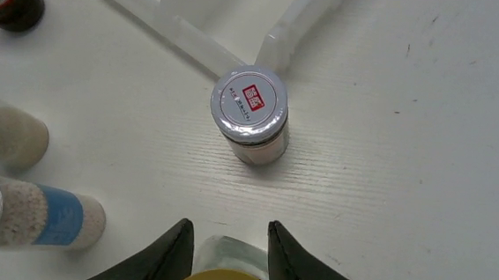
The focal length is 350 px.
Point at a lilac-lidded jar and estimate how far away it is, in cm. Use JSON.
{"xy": [249, 96], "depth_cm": 27.0}
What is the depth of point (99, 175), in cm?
37.9
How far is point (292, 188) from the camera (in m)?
0.350
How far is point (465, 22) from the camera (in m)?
0.355
